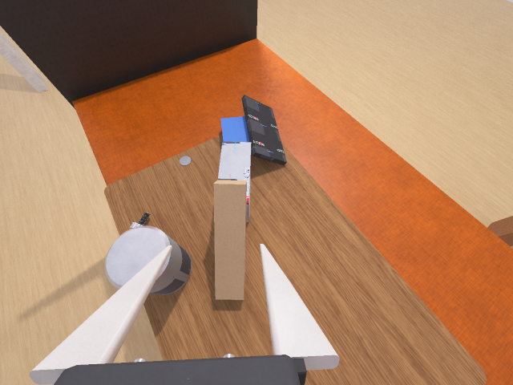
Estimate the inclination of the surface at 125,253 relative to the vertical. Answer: ~90 deg.
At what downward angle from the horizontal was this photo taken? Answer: ~62 deg.
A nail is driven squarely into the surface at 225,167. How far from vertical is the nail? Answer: ~0 deg.
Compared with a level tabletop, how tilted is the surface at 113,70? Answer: ~90 deg.
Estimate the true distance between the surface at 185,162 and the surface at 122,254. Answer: ~23.5 cm.
